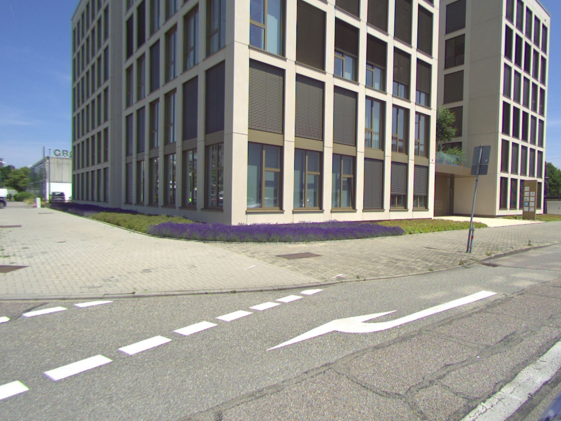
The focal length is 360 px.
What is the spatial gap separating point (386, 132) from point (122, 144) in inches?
787

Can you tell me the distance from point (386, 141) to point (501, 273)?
14815mm

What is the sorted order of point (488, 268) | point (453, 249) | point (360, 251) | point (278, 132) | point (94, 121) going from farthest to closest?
point (94, 121) → point (278, 132) → point (453, 249) → point (360, 251) → point (488, 268)

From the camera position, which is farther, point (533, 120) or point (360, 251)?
point (533, 120)

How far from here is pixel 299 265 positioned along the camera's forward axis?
875 cm

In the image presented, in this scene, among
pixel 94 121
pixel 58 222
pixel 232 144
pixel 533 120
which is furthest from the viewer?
pixel 533 120

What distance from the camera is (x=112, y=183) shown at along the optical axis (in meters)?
31.7

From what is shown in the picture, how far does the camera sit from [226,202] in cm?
1576

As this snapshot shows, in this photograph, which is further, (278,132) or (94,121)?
(94,121)

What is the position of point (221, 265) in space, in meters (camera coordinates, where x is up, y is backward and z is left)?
(-1.26, -8.63, 1.40)

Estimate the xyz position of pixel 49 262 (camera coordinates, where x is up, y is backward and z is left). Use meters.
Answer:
(-1.16, -8.45, 5.35)

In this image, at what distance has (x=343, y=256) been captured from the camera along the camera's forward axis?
10103 mm

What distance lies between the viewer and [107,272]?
24.9 feet

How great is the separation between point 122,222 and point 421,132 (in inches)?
836

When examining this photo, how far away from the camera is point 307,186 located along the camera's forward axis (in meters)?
18.3

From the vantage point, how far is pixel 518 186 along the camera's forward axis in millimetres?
36695

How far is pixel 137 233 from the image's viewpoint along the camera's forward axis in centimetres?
1376

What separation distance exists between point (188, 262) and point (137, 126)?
2029 cm

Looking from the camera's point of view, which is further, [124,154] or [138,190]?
[124,154]

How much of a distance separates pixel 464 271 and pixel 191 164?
46.3 feet

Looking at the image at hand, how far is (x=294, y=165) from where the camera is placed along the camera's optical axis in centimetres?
1823

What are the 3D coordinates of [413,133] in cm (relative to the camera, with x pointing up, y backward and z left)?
(501, -2391, -899)

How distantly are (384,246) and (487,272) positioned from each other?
4114 mm
